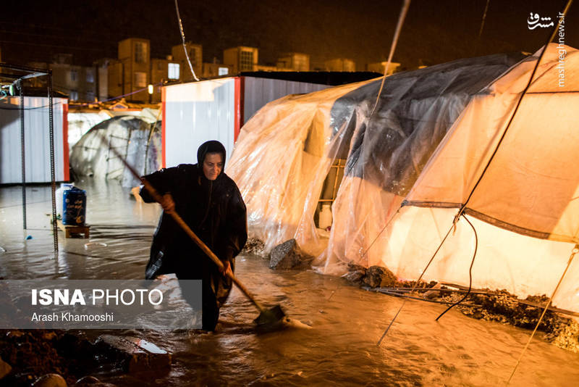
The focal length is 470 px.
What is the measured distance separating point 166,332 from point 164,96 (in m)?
9.01

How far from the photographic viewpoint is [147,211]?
11.3m

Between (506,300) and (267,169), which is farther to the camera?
(267,169)

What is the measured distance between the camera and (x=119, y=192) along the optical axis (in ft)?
51.3

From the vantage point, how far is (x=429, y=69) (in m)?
6.91

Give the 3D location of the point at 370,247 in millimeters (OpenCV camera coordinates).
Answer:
(1039, 688, 6000)

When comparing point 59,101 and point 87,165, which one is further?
point 87,165

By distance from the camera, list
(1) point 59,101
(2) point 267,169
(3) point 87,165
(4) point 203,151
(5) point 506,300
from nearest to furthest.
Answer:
(4) point 203,151 → (5) point 506,300 → (2) point 267,169 → (1) point 59,101 → (3) point 87,165

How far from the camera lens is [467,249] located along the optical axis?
5445 mm

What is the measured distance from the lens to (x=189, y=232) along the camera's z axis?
3.64 m

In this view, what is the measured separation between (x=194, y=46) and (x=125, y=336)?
1362 inches

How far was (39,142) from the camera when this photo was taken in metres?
17.0

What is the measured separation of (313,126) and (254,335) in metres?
3.91

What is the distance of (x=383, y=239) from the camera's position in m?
5.93

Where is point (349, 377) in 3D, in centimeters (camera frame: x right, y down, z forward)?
(45, 136, 348)

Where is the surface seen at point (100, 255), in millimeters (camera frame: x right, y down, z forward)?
(-2820, 922, 7008)

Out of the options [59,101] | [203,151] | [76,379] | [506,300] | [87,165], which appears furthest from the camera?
[87,165]

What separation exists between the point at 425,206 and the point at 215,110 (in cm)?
657

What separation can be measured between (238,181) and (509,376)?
5.40 metres

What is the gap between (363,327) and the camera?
176 inches

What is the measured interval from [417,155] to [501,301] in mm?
1929

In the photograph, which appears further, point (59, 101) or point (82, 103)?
point (82, 103)

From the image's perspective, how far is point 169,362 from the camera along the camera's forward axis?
3.47m
